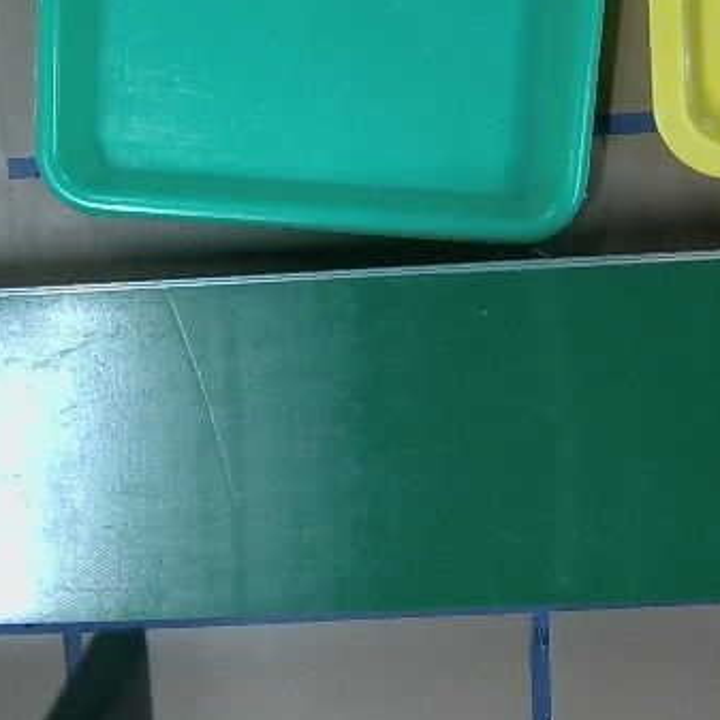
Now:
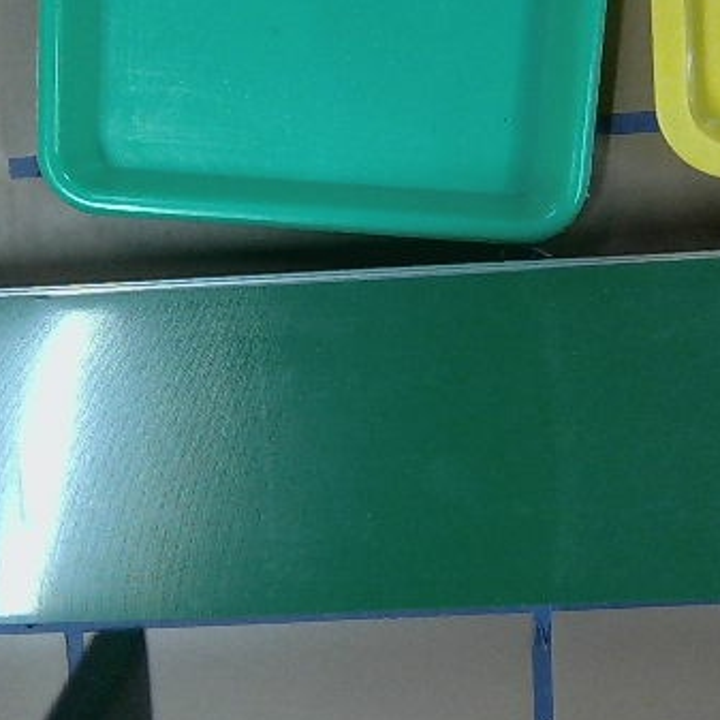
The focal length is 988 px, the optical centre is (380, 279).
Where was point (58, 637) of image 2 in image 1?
[57, 638]
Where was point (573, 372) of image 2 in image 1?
[571, 373]
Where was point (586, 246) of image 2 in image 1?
[584, 247]
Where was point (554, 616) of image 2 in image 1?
[552, 616]
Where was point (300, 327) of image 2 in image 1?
[297, 328]
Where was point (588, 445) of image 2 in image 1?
[586, 445]
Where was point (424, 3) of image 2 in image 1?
[422, 3]
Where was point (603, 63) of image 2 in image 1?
[601, 63]
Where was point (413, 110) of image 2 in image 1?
[411, 110]
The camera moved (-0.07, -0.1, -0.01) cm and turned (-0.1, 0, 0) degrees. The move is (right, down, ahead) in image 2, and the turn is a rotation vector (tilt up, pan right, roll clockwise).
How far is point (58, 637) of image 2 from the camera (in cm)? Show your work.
Match in image 1: (57, 638)
Lens distortion: small
With the camera's turn undone = (57, 638) rotated by (0.1, 0, 0) degrees = (57, 636)
Disparity in x = 57 - 58 = -1 px, too small to triangulate
Depth by eye: about 52.3 cm
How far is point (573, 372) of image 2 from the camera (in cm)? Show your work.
Match in image 1: (571, 373)
Lens distortion: small
With the camera's turn undone = (571, 373) rotated by (0.1, 0, 0) degrees = (571, 371)
Disparity in x = 571 - 573 = -2 px, too small to triangulate
Depth by eye: about 41.5 cm
